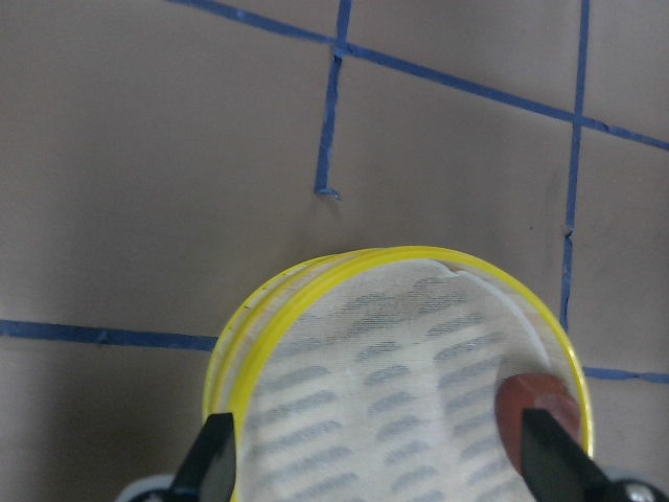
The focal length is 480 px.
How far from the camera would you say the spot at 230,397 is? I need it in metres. Roughly 0.262m from the viewpoint.
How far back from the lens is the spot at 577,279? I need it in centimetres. That's 45.5cm.
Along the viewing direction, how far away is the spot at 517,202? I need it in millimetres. The depth is 439mm.
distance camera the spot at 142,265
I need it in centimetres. It's roughly 33.5cm from the lens.
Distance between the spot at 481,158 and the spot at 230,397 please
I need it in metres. Around 0.298m.
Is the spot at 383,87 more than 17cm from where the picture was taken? Yes.
